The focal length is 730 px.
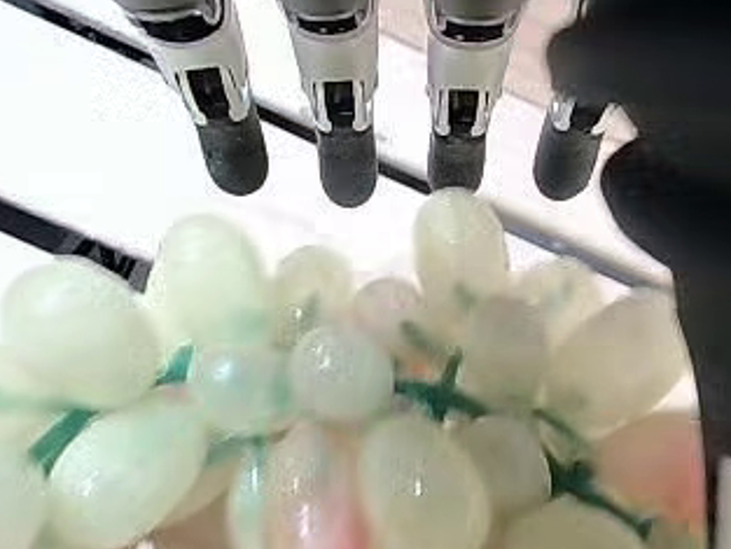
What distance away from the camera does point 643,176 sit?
62 mm

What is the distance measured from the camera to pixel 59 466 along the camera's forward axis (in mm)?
117

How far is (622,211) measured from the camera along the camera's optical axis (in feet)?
0.211

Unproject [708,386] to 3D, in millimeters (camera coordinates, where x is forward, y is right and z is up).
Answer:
(63, 31, -10)

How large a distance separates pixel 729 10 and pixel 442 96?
97 mm

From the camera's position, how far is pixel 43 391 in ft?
0.419

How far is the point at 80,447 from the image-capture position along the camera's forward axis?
0.395 feet

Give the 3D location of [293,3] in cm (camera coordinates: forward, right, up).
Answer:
(12.2, -1.1, 4.2)

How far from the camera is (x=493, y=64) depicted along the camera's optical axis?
0.466ft

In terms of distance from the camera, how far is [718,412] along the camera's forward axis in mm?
63

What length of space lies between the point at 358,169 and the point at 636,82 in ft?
0.322

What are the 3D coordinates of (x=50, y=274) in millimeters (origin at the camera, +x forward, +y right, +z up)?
(129, -53, 0)

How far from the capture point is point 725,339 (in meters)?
0.059

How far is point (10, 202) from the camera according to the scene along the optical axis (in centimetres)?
18.2
